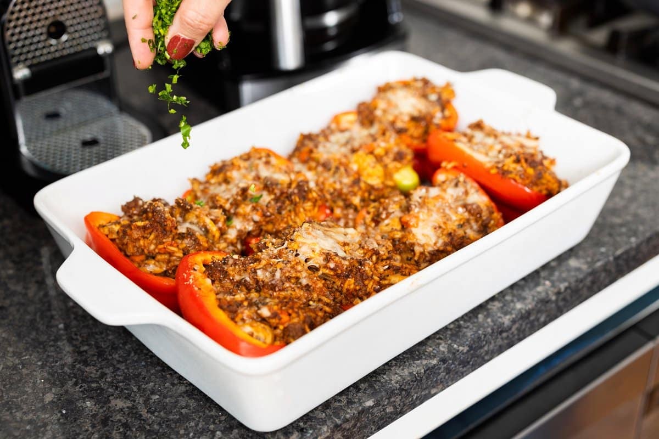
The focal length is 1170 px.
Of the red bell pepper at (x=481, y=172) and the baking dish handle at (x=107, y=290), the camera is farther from the red bell pepper.
